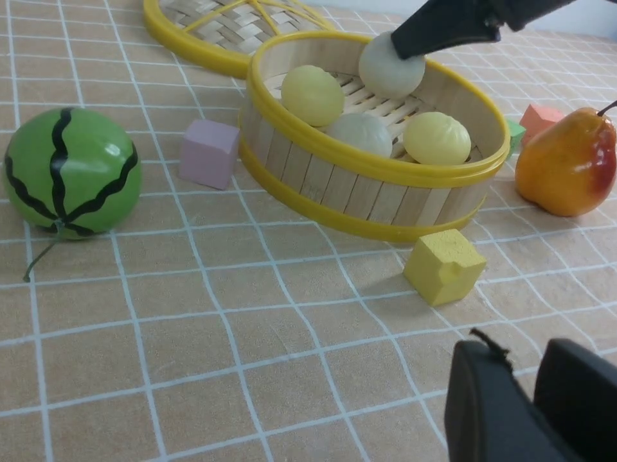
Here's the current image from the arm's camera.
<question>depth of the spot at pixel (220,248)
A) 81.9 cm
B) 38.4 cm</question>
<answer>B</answer>
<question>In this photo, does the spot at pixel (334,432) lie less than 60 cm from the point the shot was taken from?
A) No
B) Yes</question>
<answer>B</answer>
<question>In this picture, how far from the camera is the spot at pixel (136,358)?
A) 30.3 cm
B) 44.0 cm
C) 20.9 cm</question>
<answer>A</answer>
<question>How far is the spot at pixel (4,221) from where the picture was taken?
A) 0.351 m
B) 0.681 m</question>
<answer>A</answer>
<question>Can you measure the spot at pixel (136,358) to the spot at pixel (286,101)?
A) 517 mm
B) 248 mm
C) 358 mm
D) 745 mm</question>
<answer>B</answer>
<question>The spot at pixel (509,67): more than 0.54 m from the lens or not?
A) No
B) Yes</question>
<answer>B</answer>
